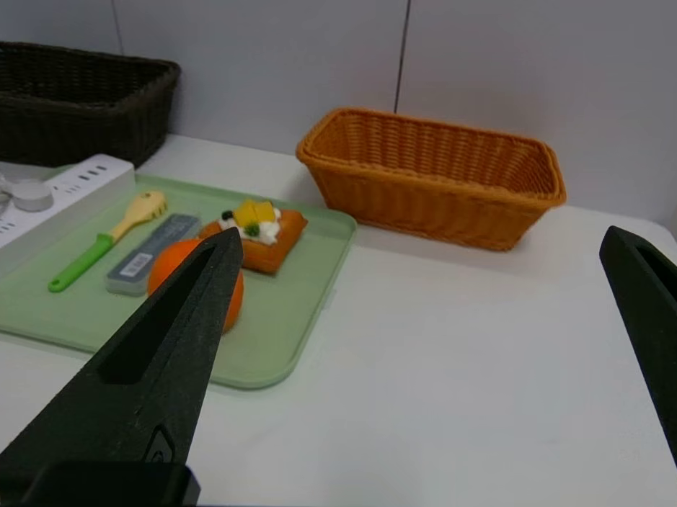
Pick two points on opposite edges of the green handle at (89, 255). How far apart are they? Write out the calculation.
Real size ≈ 7.6 cm
Edge pixels: (53, 292), (110, 235)
Size in the image = √((110 - 53)² + (292 - 235)²) = 81 px
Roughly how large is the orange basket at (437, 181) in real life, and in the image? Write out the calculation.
Real size ≈ 27.3 cm
Edge pixels: (297, 155), (562, 203)
Size in the image = √((562 - 297)² + (203 - 155)²) = 269 px
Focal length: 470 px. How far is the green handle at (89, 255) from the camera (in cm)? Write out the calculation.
Distance = focal length × real size / size in the image = 470 × 7.6 / 81 = 44.1 cm
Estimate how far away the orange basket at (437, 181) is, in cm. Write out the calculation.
Distance = focal length × real size / size in the image = 470 × 27.3 / 269 = 47.7 cm
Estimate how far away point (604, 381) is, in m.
0.390
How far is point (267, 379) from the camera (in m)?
0.346
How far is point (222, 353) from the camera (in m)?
0.369
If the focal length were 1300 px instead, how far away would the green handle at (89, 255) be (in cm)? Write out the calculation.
Distance = focal length × real size / size in the image = 1300 × 7.6 / 81 = 122.0 cm
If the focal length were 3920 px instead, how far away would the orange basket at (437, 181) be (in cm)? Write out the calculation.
Distance = focal length × real size / size in the image = 3920 × 27.3 / 269 = 397.8 cm
